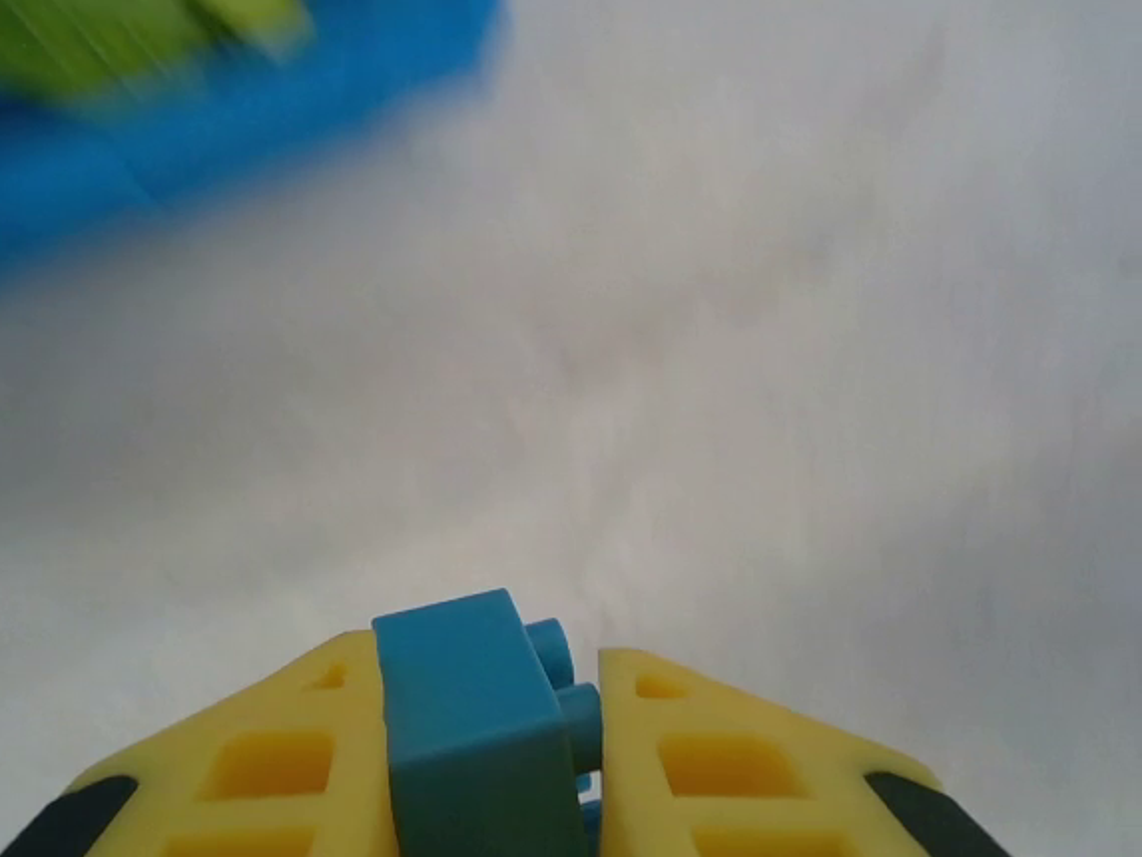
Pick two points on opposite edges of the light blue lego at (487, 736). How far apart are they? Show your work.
Real span: about 1.9 cm
Edge pixels: (390, 747), (600, 725)
Span in the image = sqrt((600 - 390)^2 + (747 - 725)^2) = 211 px
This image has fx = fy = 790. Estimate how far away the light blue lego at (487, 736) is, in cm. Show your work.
Depth = focal length * real span / span in the image = 790 * 1.9 / 211 = 7.1 cm
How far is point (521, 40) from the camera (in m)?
0.289
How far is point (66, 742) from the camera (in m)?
0.201
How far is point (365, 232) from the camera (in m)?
0.256
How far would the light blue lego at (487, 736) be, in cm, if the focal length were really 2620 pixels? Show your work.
Depth = focal length * real span / span in the image = 2620 * 1.9 / 211 = 23.6 cm
